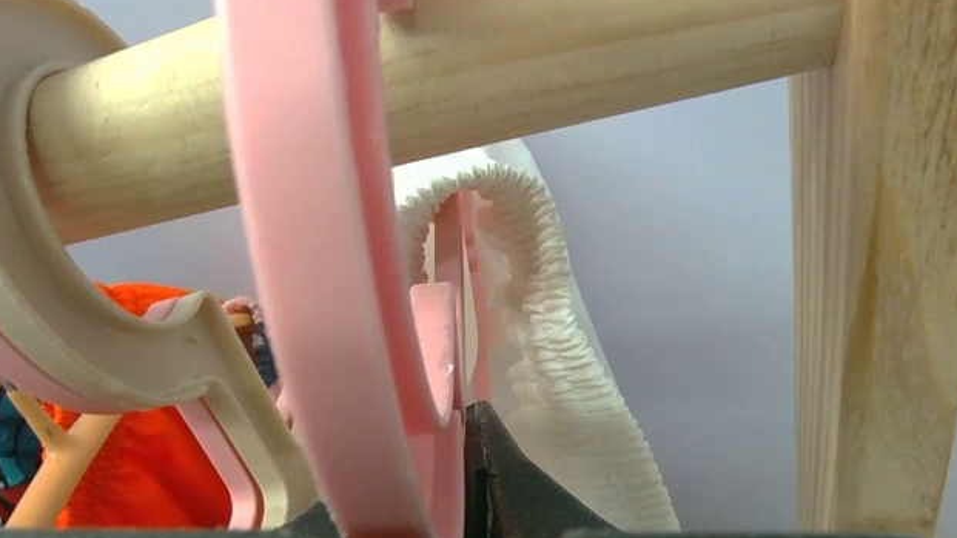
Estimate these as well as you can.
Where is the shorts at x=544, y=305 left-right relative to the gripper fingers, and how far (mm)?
23 mm right or so.

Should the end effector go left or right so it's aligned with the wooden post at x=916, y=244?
The answer is right.

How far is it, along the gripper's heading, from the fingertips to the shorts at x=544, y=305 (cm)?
Roughly 2.8 cm ahead of the tips.

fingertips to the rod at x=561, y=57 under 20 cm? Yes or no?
Yes.

